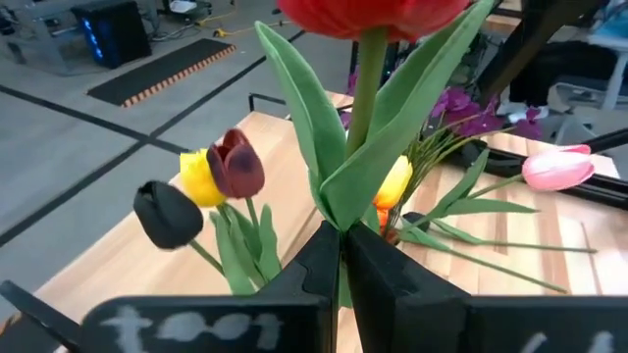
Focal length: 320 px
After releasing the dark tulip at (169, 214), which way in the camera image should the wrist move to get to the leaf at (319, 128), right or left?
A: right B: left
Answer: A
If a background remover erased everything farther away than the nearer of the pink tulip at (556, 170) and the leaf, would the pink tulip at (556, 170) survive?
A: yes B: no
Answer: B
Which of the leaf or the pink tulip at (556, 170) would come nearer the other if slid leftward in the camera's view?
A: the pink tulip B: the leaf
Answer: A
Excluding the object nearer the right edge of the view, which one remains, the pink tulip at (556, 170) or the dark tulip at (169, 214)?
A: the pink tulip B: the dark tulip
Answer: B
Cutting a taut straight cable from the camera to each object, which object, the pink tulip at (556, 170) or the leaf, gets the shorter cable?
A: the pink tulip B: the leaf
Answer: B
